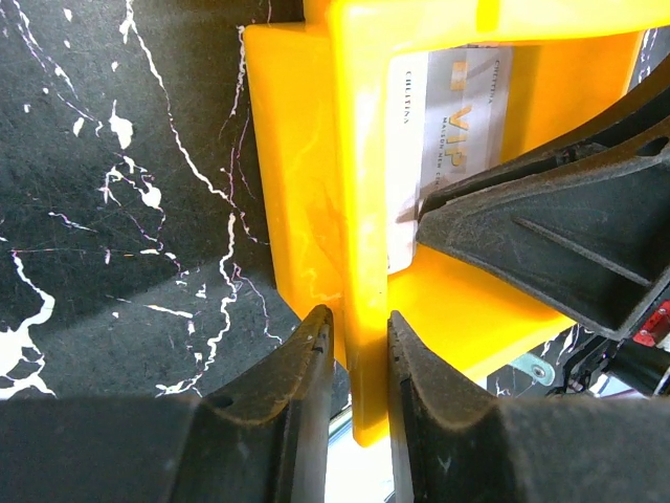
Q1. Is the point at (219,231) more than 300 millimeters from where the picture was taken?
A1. no

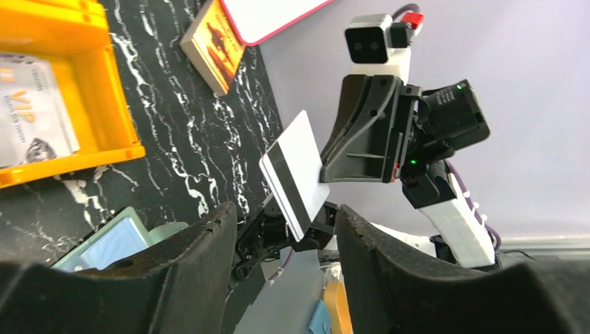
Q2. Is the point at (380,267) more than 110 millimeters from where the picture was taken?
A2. no

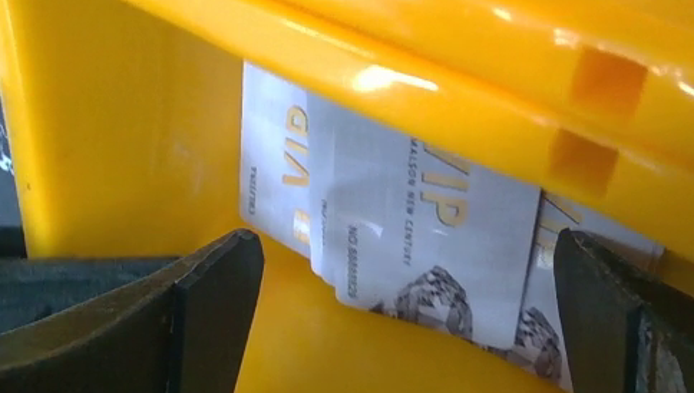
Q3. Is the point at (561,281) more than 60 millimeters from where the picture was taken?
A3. yes

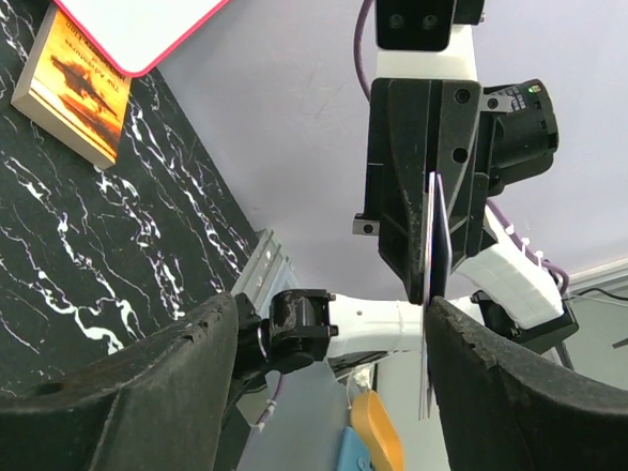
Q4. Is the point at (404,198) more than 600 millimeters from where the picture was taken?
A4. no

